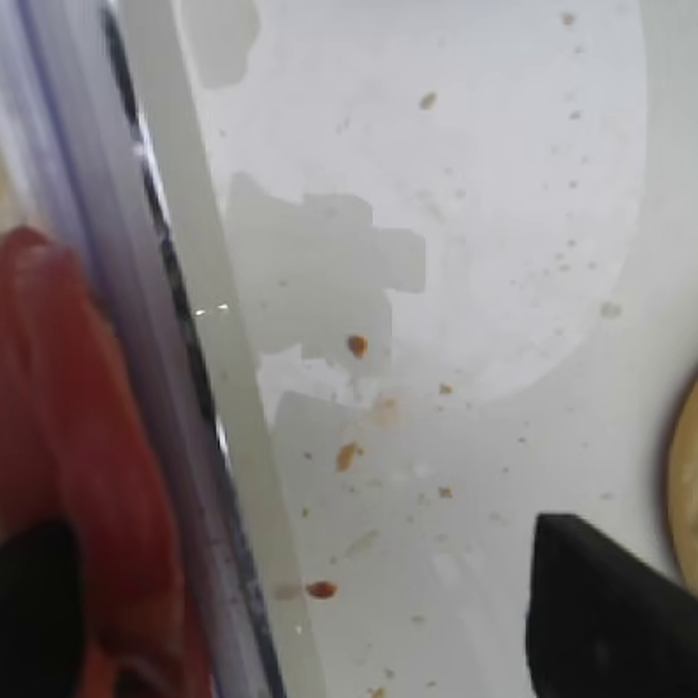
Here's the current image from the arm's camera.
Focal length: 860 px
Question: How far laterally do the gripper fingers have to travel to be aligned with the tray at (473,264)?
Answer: Right: 1.3 inches

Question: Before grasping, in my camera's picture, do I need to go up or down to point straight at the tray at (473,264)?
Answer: Up

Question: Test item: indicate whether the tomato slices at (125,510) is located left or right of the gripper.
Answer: Left

